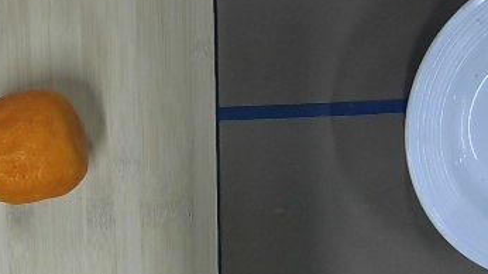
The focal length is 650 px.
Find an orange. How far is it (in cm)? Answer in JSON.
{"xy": [27, 143], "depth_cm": 40.2}
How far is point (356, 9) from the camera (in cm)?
45.8
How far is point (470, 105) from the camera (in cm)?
45.9
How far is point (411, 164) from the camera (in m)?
0.442
